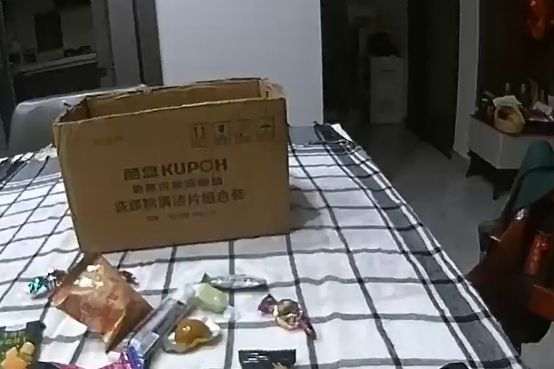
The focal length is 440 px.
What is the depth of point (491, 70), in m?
2.237
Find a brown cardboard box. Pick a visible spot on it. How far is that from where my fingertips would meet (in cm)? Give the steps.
Where the fingertips would meet: pixel (252, 355), depth ≈ 12.9 cm
Brown cardboard box: pixel (176, 164), depth ≈ 42.9 cm
Ahead = object depth - fingertip depth = 42.9 - 12.9 = 30.0 cm
Right of the fingertips ≈ -7.2 cm
Down from the fingertips ≈ -10.4 cm
Distance = √(ahead² + right² + down²) = √(30.0² + (-7.2)² + (-10.4)²) = 32.6 cm
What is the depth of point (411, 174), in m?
2.595
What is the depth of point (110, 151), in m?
0.413
